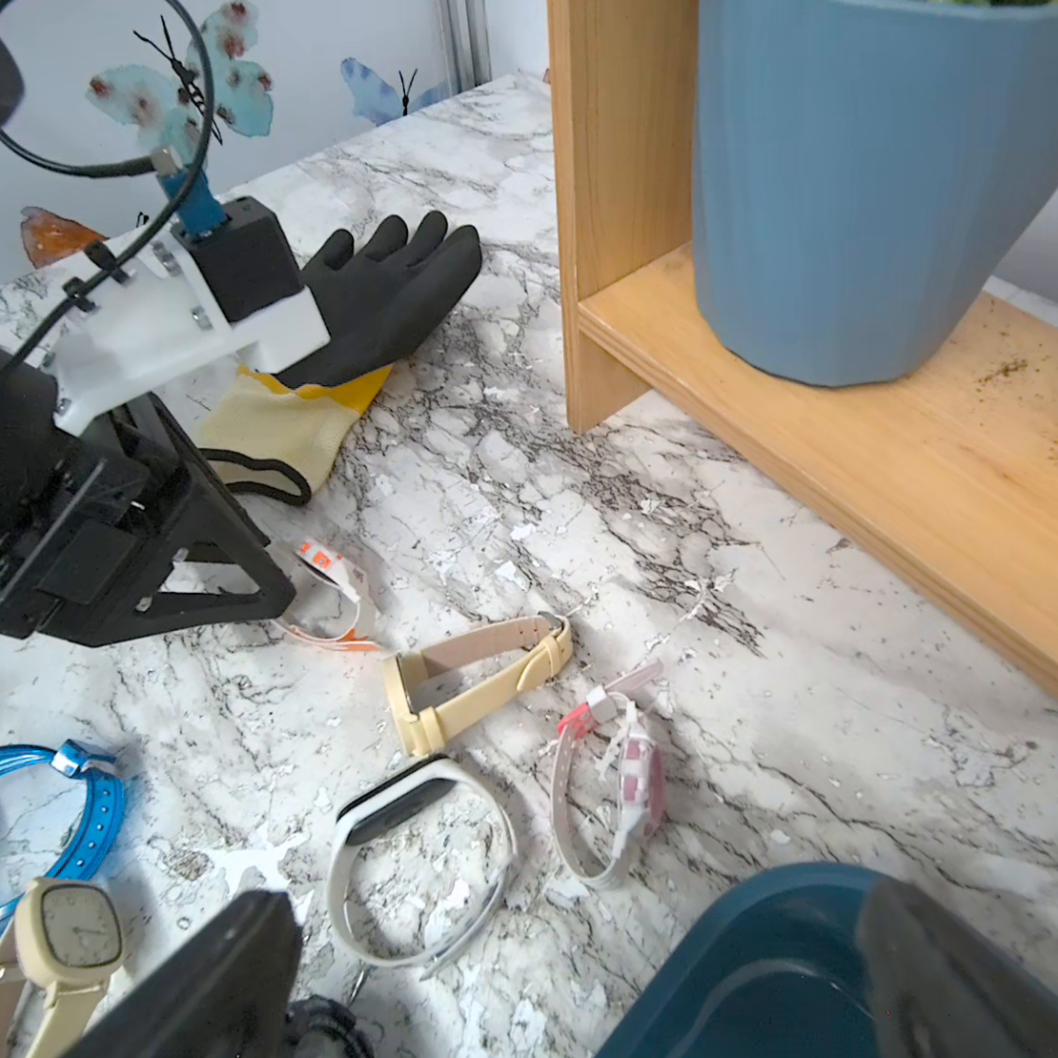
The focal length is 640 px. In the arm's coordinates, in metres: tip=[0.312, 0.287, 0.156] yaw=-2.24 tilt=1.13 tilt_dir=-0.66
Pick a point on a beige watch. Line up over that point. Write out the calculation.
Beige watch: at (61, 942)
Going straight down, the gripper lands at: (561, 1022)
Gap right in the picture ~ -0.159 m
Gap up in the picture ~ 0.016 m
Picture right, in the arm's axes = (cos(yaw), sin(yaw)) = (cos(-2.24), sin(-2.24)) = (-0.620, -0.784)
Picture up, in the arm's axes = (-sin(yaw), cos(yaw)) = (0.784, -0.620)
Move = gap right * picture right + gap up * picture up = -0.159 * (-0.620, -0.784) + 0.016 * (0.784, -0.620) = (0.111, 0.115) m
Goal = tip + move = (0.312, 0.287) + (0.111, 0.115) = (0.423, 0.402) m
Distance to move = sqrt(0.111**2 + 0.115**2) = 0.160 m
Lined up before the move (within 0.02 m)? 0.160 >= 0.02, so no
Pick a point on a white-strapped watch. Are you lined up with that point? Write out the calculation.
White-strapped watch: at (430, 779)
Going straight down, the gripper lands at: (561, 1022)
Gap right in the picture ~ -0.050 m
Gap up in the picture ~ 0.069 m
Picture right, in the arm's axes = (cos(yaw), sin(yaw)) = (cos(-2.24), sin(-2.24)) = (-0.620, -0.784)
Picture up, in the arm's axes = (-sin(yaw), cos(yaw)) = (0.784, -0.620)
Move = gap right * picture right + gap up * picture up = -0.050 * (-0.620, -0.784) + 0.069 * (0.784, -0.620) = (0.085, -0.004) m
Goal = tip + move = (0.312, 0.287) + (0.085, -0.004) = (0.397, 0.283) m
Distance to move = sqrt(0.085**2 + (-0.004)**2) = 0.085 m
Lined up (within 0.02 m)? 0.085 >= 0.02, so no
